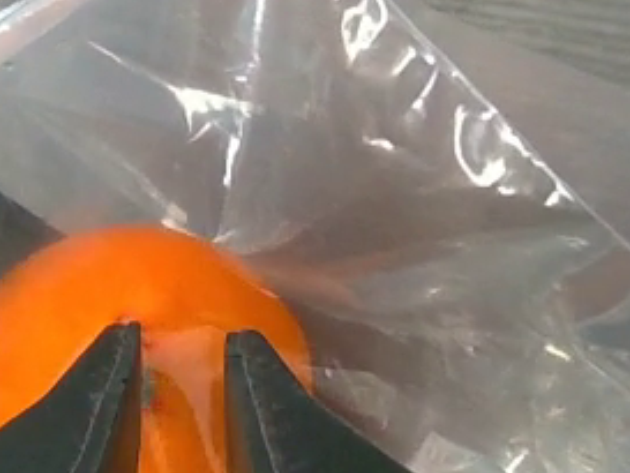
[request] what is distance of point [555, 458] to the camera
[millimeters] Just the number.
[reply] 161
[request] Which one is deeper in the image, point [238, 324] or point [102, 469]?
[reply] point [238, 324]
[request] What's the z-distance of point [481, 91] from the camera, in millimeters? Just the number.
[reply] 160
